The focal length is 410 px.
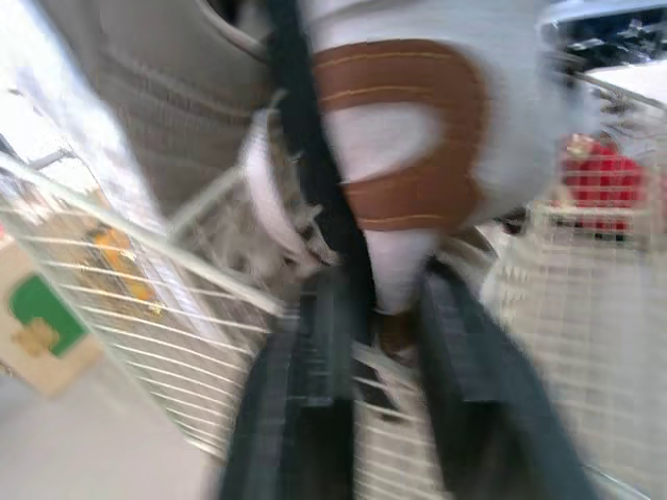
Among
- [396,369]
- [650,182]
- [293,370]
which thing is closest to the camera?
[293,370]

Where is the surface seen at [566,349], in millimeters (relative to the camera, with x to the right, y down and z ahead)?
(150, 65, 269)

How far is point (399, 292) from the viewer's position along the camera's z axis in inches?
3.48

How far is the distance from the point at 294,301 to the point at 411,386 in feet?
0.118

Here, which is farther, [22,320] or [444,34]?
[22,320]

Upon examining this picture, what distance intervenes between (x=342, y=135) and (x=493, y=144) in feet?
0.089

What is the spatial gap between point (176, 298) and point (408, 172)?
3.86 inches

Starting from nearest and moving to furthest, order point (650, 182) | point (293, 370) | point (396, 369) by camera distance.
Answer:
point (293, 370) < point (396, 369) < point (650, 182)

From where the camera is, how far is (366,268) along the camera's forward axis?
8.7 cm

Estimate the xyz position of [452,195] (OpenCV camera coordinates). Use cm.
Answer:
(2.1, -1.0, 7.6)

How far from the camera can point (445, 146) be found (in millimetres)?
73

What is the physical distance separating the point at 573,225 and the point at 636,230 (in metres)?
0.043

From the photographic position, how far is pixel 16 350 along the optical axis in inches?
13.26

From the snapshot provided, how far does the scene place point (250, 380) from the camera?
66 mm

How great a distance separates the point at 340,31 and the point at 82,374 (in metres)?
0.401

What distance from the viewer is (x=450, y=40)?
0.068 metres

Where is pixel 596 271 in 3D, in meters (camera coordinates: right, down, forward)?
(0.199, 0.016, 0.316)

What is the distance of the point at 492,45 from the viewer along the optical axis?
0.223 feet

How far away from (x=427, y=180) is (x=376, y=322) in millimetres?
34

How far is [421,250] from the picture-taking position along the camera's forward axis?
0.273 ft

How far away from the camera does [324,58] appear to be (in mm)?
72

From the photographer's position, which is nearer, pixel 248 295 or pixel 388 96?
pixel 388 96

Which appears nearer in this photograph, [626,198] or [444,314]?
[444,314]
